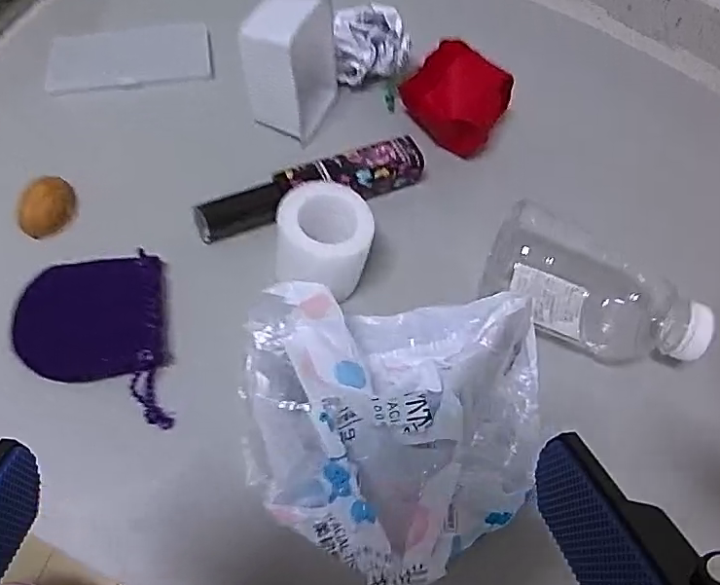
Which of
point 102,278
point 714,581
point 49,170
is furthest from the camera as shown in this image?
point 49,170

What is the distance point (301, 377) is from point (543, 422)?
0.414 ft

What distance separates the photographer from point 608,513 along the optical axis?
87 mm

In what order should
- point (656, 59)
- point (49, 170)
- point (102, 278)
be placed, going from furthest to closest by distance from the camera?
1. point (656, 59)
2. point (49, 170)
3. point (102, 278)

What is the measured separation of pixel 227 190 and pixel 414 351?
13.4cm

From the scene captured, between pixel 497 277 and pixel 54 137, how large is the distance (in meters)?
0.268

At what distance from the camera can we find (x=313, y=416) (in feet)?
0.806

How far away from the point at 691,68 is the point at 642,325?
30.1 centimetres

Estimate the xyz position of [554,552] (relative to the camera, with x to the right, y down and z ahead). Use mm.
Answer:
(95, 122, 255)

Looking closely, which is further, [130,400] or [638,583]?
[130,400]

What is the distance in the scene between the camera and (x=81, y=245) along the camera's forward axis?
0.284 metres

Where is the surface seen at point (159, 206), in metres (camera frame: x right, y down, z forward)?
(-0.106, -0.046, 0.303)

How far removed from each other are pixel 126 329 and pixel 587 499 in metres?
0.219

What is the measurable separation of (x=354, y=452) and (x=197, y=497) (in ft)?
0.237

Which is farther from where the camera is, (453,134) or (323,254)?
(453,134)

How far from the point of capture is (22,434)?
0.235 metres

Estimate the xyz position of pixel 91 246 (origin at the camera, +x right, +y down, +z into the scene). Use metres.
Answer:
(-0.137, -0.023, 0.285)

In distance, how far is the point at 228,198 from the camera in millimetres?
292

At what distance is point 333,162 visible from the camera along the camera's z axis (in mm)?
308

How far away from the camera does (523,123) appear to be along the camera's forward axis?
0.380 metres

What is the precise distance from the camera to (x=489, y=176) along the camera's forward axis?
0.352 metres

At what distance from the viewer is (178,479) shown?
9.53 inches

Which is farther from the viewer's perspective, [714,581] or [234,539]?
[234,539]
